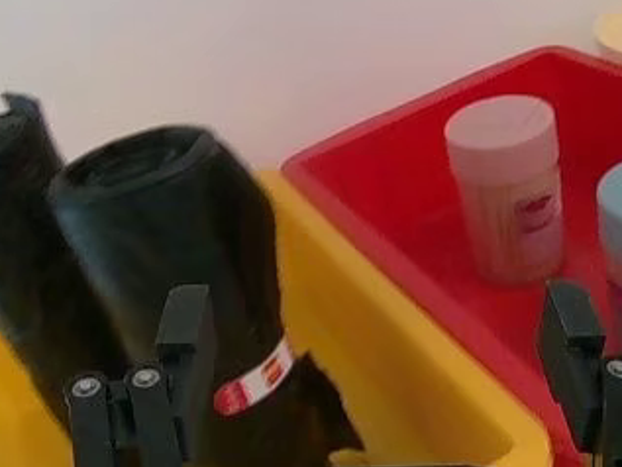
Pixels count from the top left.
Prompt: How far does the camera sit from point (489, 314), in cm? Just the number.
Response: 36.3

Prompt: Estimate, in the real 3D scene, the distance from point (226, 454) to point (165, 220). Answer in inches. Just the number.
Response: 3.2

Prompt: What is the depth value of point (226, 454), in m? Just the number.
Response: 0.237

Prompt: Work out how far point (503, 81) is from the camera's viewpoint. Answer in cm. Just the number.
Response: 42.6

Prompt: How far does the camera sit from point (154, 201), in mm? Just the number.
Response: 197

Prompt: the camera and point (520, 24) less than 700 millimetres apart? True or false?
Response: true

